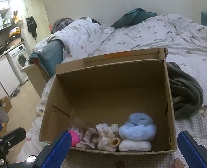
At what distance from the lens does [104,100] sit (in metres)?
0.364

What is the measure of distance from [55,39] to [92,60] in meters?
0.459

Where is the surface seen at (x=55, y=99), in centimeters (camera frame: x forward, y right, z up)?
(32.8, -13.3, -3.9)

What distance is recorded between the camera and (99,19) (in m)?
1.612

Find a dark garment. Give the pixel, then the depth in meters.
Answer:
(184, 93), 0.278 meters

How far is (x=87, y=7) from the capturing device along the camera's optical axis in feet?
5.063

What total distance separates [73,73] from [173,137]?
0.271 meters

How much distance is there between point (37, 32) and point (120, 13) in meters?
2.640

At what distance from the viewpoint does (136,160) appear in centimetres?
23.4

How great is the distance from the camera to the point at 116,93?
14.20 inches

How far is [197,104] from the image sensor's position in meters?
0.254

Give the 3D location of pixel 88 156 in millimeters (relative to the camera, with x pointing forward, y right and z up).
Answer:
(275, -43, -174)

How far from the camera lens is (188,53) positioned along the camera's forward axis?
0.566m

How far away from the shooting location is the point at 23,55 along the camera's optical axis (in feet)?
8.753

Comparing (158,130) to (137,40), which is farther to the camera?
(137,40)

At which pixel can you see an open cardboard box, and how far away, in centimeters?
(110, 84), 35.3 centimeters

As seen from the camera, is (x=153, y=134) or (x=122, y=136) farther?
(x=122, y=136)

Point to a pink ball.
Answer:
(74, 137)

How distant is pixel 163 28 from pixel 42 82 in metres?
1.213

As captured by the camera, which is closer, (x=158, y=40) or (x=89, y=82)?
(x=89, y=82)
